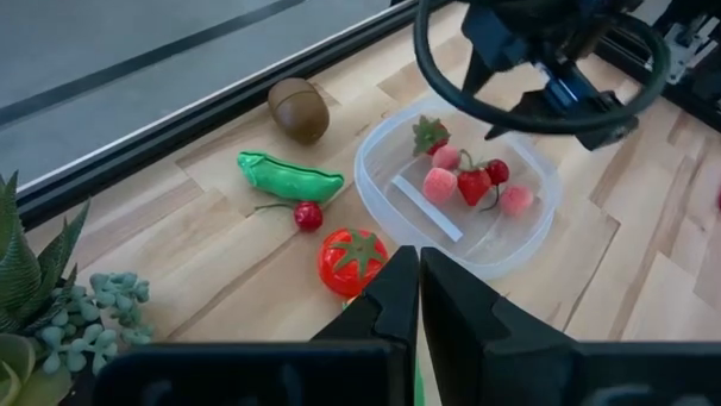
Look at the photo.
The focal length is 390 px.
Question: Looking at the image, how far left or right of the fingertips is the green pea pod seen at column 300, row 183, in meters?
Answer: left by 0.082

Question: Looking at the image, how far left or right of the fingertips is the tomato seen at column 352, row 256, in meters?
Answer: left by 0.033

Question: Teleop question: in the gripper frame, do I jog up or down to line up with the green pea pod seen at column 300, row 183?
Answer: down

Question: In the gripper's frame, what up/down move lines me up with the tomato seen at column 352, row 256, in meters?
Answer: down by 0.080

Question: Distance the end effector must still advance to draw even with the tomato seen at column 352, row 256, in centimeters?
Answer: 14.8

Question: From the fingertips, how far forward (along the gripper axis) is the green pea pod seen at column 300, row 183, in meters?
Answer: 0.213

